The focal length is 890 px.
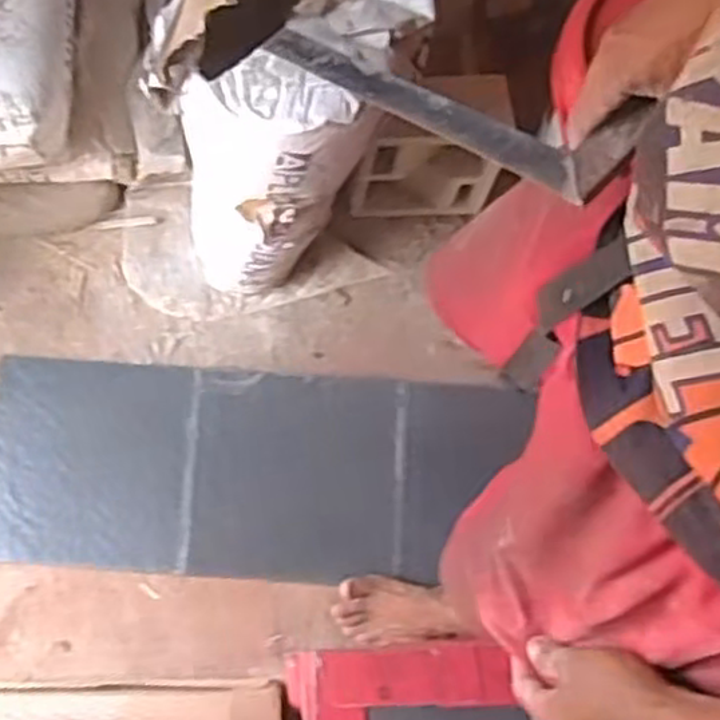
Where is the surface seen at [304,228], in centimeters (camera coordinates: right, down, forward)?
(-7.2, -16.6, 112.8)

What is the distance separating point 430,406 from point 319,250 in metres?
0.363

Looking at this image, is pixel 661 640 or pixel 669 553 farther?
pixel 661 640

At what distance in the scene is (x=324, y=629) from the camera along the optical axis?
48.25 inches

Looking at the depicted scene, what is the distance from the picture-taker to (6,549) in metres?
1.206

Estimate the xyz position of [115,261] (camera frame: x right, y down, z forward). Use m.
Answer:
(-0.376, -0.151, 1.336)

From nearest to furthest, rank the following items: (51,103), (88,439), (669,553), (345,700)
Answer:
1. (669,553)
2. (345,700)
3. (51,103)
4. (88,439)

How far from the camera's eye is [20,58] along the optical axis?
1104 millimetres

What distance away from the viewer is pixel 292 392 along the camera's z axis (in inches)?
52.54

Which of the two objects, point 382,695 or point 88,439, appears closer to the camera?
point 382,695

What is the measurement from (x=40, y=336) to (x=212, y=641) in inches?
20.00

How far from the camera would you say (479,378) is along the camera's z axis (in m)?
1.357

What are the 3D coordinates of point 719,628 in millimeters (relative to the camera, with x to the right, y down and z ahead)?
(185, 140, 493)

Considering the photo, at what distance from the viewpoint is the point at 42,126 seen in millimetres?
1125

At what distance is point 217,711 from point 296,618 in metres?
0.199

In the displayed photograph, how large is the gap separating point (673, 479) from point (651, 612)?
0.422 ft

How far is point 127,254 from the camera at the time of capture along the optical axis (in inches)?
52.72

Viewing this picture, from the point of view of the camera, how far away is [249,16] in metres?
0.991

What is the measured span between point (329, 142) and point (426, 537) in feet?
2.688

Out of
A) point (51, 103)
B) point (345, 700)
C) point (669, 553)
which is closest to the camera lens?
point (669, 553)

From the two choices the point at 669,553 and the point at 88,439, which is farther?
the point at 88,439

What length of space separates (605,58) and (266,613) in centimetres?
91.8

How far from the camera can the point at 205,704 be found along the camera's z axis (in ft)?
3.572
